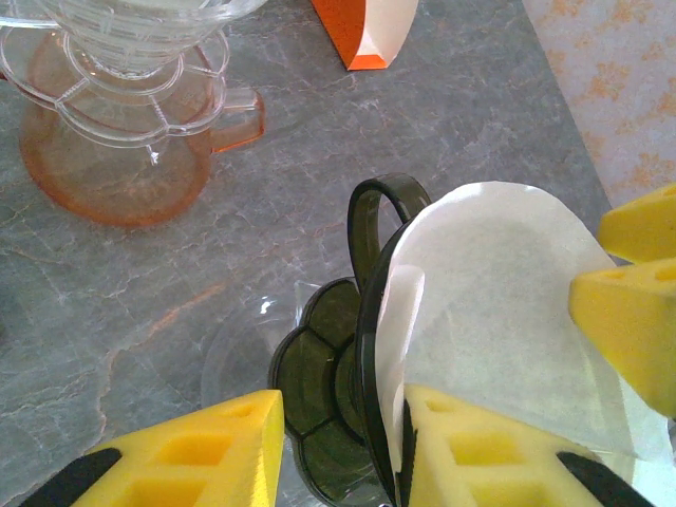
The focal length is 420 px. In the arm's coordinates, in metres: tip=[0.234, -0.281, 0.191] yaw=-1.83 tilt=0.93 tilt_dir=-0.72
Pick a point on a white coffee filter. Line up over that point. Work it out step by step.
White coffee filter: at (496, 296)
Spot straight below the gripper: (337, 408)
Gap right in the picture ≈ 0.061 m
Gap up in the picture ≈ 0.034 m
Picture right, in the arm's axes = (cos(yaw), sin(yaw)) = (cos(-1.83), sin(-1.83)) = (-0.256, -0.967)
Picture up, in the arm's axes = (-sin(yaw), cos(yaw)) = (0.967, -0.256)
Move = gap right · picture right + gap up · picture up = 0.061 · (-0.256, -0.967) + 0.034 · (0.967, -0.256) = (0.017, -0.068) m
Target = tip + move = (0.234, -0.281) + (0.017, -0.068) = (0.251, -0.349) m
Distance to move = √(0.017² + (-0.068)²) = 0.070 m
Already lined up (within 0.02 m)? 0.070 ≥ 0.02, so no
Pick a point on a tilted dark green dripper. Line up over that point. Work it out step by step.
Tilted dark green dripper: at (317, 391)
Spot straight below the gripper: (337, 408)
Gap right in the picture ≈ 0.027 m (measured in the arm's xy plane; from this camera angle, the point appears left of the landing spot)
Gap up in the picture ≈ 0.006 m
Picture right, in the arm's axes = (cos(yaw), sin(yaw)) = (cos(-1.83), sin(-1.83)) = (-0.256, -0.967)
Picture up, in the arm's axes = (-sin(yaw), cos(yaw)) = (0.967, -0.256)
Move = gap right · picture right + gap up · picture up = 0.027 · (-0.256, -0.967) + 0.006 · (0.967, -0.256) = (-0.001, -0.028) m
Target = tip + move = (0.234, -0.281) + (-0.001, -0.028) = (0.233, -0.309) m
Distance to move = √((-0.001)² + (-0.028)²) = 0.028 m
Already lined up (within 0.02 m)? 0.028 ≥ 0.02, so no
